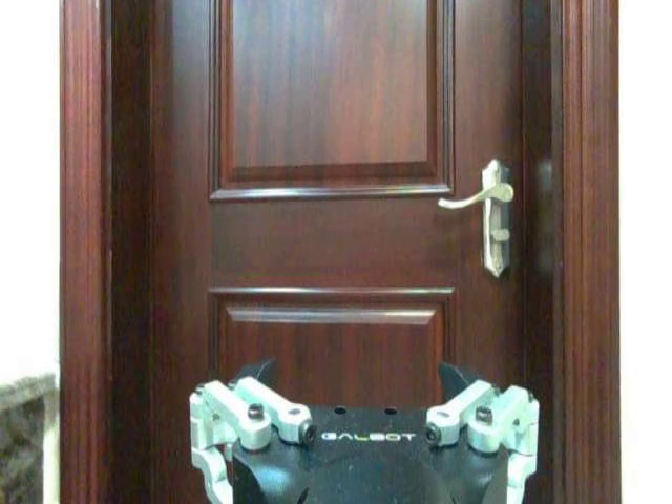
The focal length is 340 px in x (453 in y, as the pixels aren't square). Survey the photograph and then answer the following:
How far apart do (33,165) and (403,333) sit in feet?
2.231

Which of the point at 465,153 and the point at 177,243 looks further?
the point at 177,243

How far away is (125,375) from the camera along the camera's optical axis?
59.3 cm

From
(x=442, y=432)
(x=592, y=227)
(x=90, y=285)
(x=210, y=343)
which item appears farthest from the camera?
(x=210, y=343)

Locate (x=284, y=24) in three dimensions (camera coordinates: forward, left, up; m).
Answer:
(0.641, 0.108, 0.324)

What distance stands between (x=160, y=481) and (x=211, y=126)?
20.48 inches

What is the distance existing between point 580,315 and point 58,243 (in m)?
0.822

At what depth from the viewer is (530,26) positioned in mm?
563

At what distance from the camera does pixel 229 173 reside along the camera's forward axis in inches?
25.45

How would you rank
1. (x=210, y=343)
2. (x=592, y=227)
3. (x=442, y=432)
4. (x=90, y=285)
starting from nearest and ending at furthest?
1. (x=442, y=432)
2. (x=592, y=227)
3. (x=90, y=285)
4. (x=210, y=343)

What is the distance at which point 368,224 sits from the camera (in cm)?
61.9

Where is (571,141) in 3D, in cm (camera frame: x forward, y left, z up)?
(48.1, -32.4, 12.0)

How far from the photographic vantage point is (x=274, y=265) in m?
0.636

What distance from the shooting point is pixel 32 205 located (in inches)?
23.04

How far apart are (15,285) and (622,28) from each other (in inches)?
38.82

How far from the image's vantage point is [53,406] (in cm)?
55.1

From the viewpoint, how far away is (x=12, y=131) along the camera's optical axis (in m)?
0.592

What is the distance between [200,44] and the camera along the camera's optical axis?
25.71 inches

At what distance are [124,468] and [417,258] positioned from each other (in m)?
0.583

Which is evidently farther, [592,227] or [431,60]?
[431,60]

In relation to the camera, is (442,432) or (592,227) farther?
(592,227)

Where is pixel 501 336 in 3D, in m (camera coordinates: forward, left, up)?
(0.592, -0.276, -0.106)

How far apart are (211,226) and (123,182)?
6.03 inches
